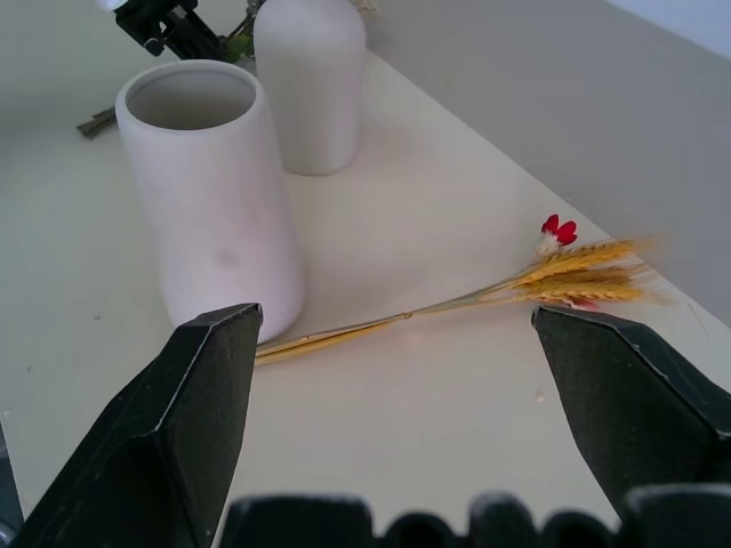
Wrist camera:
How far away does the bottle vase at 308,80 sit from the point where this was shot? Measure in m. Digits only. 0.295
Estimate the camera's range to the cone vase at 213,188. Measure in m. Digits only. 0.177
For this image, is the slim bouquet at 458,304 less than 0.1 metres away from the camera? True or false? false
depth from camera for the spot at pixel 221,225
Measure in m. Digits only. 0.187
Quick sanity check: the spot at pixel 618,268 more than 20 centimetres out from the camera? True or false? true
